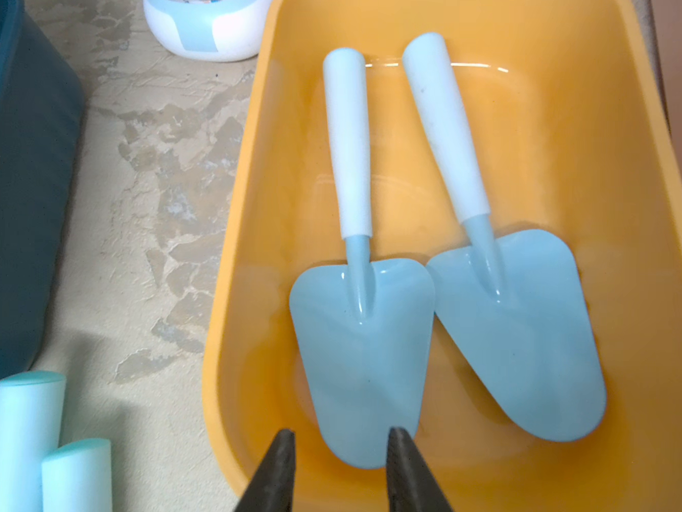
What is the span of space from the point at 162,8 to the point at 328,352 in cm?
22.9

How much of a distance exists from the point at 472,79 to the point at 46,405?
28.7cm

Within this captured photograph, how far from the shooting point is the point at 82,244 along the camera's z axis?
21.2 centimetres

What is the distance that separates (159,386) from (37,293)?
8.4 cm

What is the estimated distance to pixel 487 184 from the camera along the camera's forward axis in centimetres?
20.1

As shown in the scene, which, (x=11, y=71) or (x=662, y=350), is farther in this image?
(x=11, y=71)

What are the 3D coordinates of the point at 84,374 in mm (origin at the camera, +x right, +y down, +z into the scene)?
(-141, 60, 187)

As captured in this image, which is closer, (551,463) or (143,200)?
(551,463)

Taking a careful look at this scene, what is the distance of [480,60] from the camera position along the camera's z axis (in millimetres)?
221

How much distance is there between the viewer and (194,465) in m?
0.169

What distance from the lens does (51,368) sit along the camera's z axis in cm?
19.0

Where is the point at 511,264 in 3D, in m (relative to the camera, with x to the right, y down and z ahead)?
(0.084, 0.004, 0.170)

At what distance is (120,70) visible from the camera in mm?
258

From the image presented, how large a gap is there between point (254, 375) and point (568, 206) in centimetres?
17.4

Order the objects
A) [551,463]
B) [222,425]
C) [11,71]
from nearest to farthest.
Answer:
[222,425]
[551,463]
[11,71]

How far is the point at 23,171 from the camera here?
182 mm

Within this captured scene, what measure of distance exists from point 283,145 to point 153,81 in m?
0.149

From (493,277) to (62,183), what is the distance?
0.254 m

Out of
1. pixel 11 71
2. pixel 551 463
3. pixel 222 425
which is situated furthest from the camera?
pixel 11 71

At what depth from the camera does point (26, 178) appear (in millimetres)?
183

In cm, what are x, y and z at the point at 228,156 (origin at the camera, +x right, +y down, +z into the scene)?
(-7.3, -6.0, 22.6)

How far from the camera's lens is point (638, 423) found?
125mm
